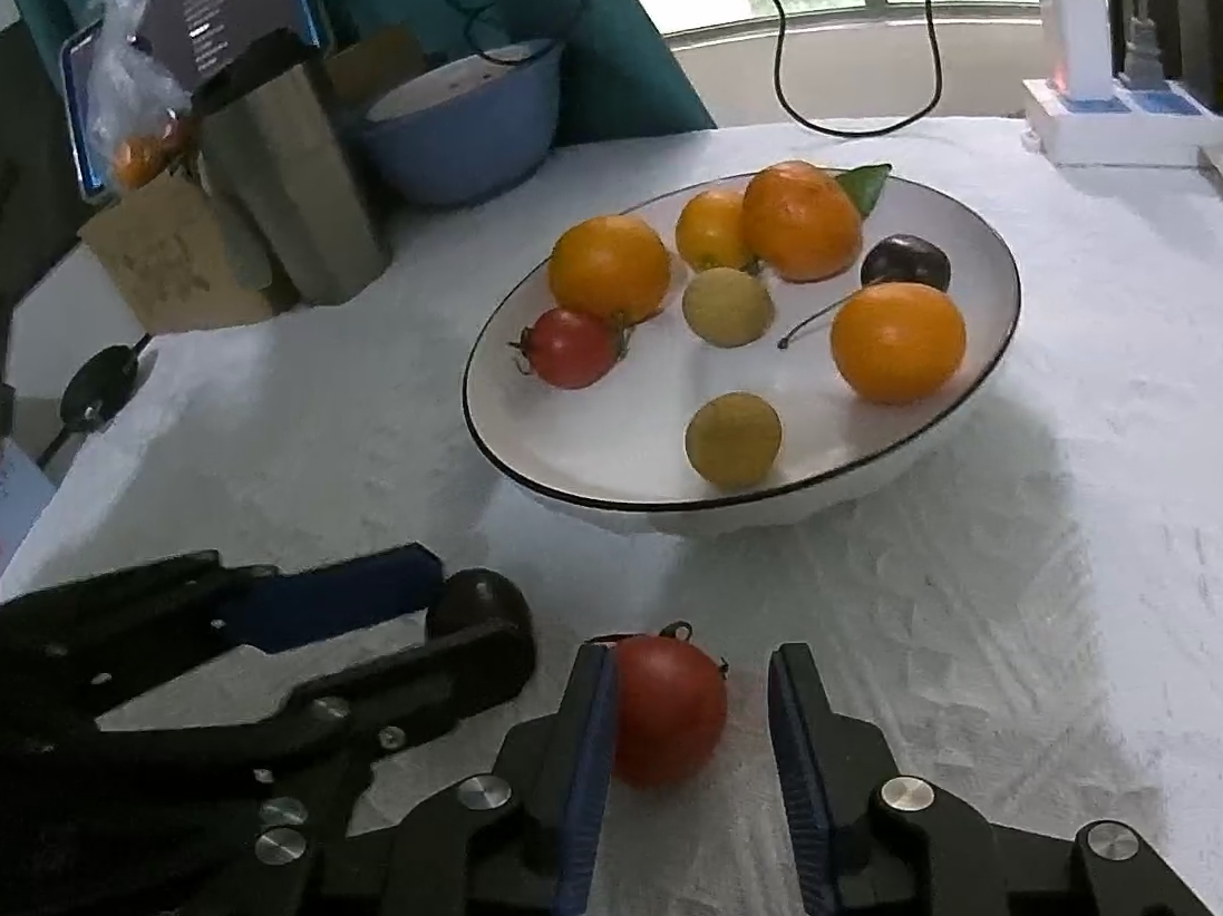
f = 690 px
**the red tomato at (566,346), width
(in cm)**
3 cm.

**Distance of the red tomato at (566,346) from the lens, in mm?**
220 mm.

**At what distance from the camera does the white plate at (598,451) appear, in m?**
0.21 m.

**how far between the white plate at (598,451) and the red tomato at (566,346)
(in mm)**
39 mm.

